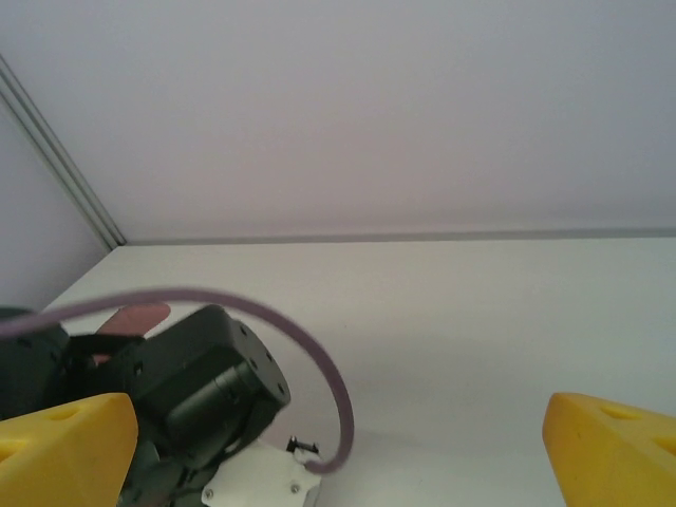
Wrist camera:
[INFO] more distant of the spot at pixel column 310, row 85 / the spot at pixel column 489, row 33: The spot at pixel column 310, row 85
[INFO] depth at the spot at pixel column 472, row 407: 15 inches
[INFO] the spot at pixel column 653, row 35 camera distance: 16 inches
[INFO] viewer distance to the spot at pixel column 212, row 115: 25 inches
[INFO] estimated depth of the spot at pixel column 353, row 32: 19 inches
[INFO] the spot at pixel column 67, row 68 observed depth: 26 inches
